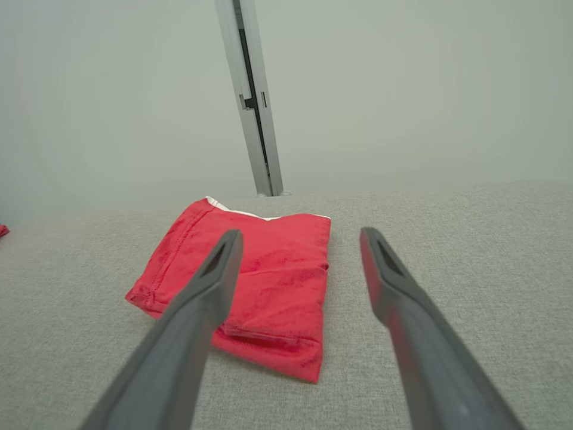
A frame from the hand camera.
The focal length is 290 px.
### camera-to-spot at pixel <273, 128> minus camera-to-spot at pixel <159, 410>, in inches? Roughly is fine.
The distance from the camera to the spot at pixel <273, 128> minus the distance to the spot at pixel <159, 410> comes out to 27 inches.

### Is the separation between the spot at pixel <76, 113> and the camera under 60 inches? Answer yes or no.
yes

### Verify: the spot at pixel <454, 267> has smaller depth from the camera than the spot at pixel <136, 45>. Answer yes or no.
yes

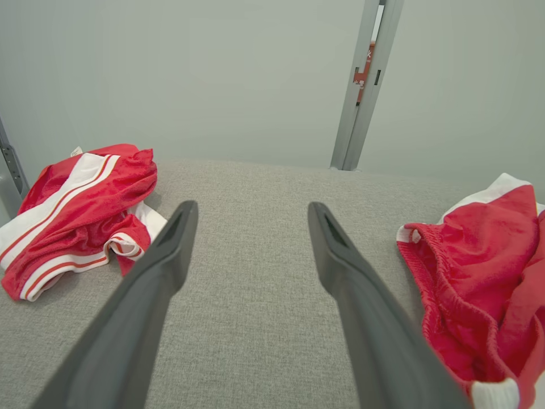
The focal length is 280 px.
### camera-to-spot at pixel <447, 112> minus camera-to-spot at pixel <359, 197>, in inches? Roughly is fine.
The distance from the camera to the spot at pixel <447, 112> minus the distance to the spot at pixel <359, 197> comes out to 13 inches.

### Is the separation between the spot at pixel <233, 219> and the camera under 6.4 inches? Answer yes or no.
no

### Verify: the spot at pixel <536, 107> has smaller depth from the camera than the spot at pixel <205, 358>. Answer yes or no.
no

